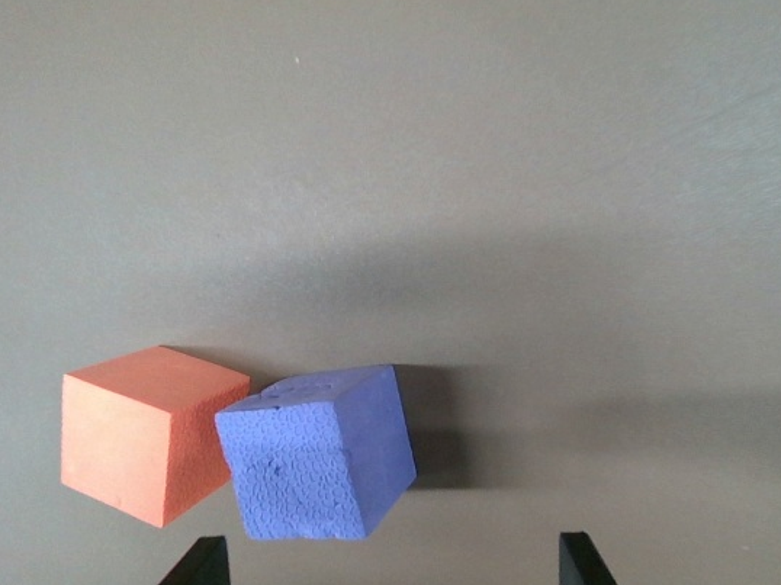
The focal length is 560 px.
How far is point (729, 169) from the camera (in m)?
0.208
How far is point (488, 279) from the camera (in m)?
0.245
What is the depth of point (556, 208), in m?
0.230
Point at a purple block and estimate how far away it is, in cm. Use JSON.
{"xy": [318, 455], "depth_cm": 21.9}
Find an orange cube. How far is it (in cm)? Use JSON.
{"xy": [141, 444], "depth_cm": 24.9}
